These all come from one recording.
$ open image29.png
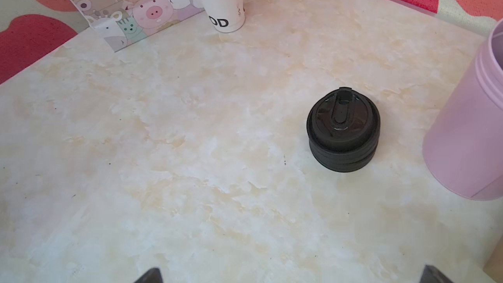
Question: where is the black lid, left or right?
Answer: right

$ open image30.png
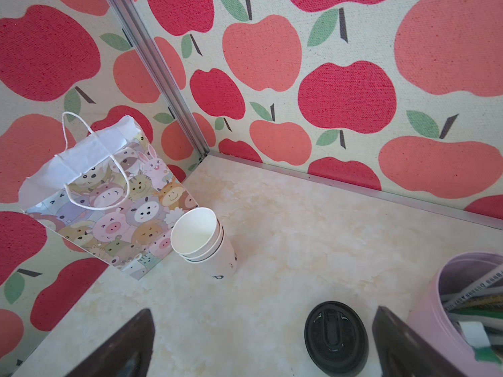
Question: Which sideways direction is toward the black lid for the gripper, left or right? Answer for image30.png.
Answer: right

